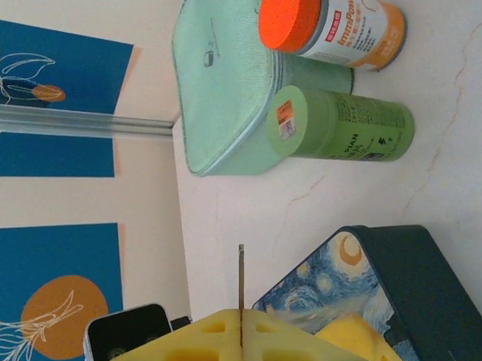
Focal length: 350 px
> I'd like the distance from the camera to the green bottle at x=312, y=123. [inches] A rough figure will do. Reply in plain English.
The green bottle at x=312, y=123 has a depth from the camera of 9 in.
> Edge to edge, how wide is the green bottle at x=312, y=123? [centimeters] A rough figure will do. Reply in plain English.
The width of the green bottle at x=312, y=123 is 5 cm.
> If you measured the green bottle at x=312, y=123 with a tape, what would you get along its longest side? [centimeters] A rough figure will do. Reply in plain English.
At full length, the green bottle at x=312, y=123 measures close to 12 cm.
